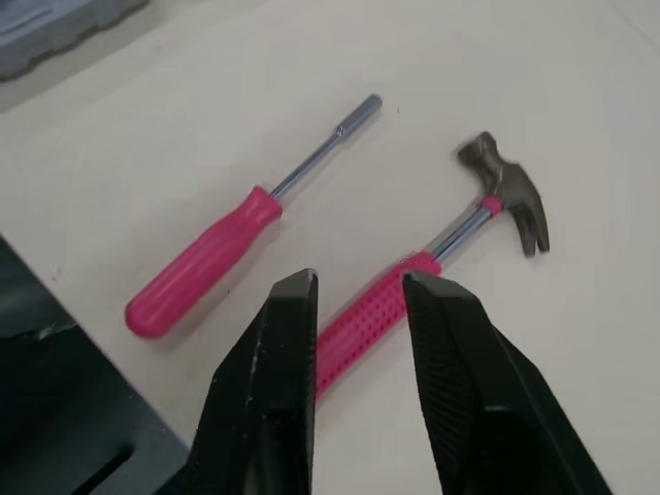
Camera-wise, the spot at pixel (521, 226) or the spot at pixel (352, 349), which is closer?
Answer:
The spot at pixel (352, 349)
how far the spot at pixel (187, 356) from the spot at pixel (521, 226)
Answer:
19 cm
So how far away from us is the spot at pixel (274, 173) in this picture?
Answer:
21 cm
